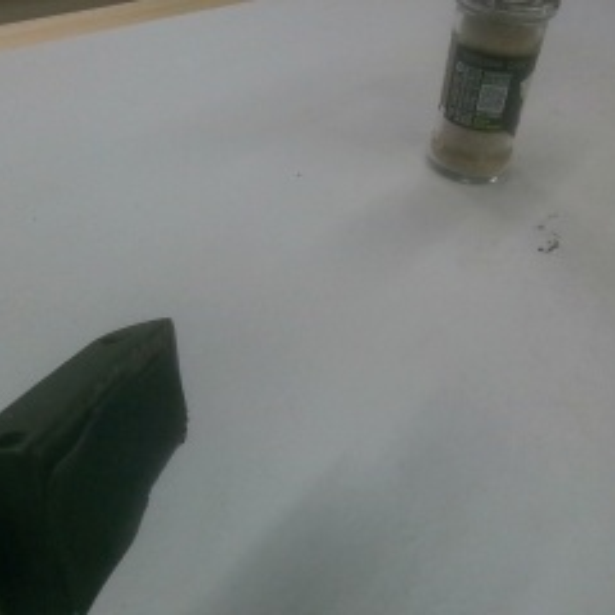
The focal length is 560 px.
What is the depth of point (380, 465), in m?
0.154
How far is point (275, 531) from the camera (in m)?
0.138
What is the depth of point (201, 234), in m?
0.218
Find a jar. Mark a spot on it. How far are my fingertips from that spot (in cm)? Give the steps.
Where the fingertips would meet: pixel (421, 344), depth: about 11.4 cm
Jar: pixel (500, 26), depth: about 21.0 cm
Forward = object depth - fingertip depth = 21.0 - 11.4 = 9.6 cm
Right of the fingertips: about 3.8 cm
Down from the fingertips: about -11.4 cm
Straight-line distance = sqrt(forward^2 + right^2 + down^2) = sqrt(9.6^2 + 3.8^2 + (-11.4)^2) = 15.4 cm
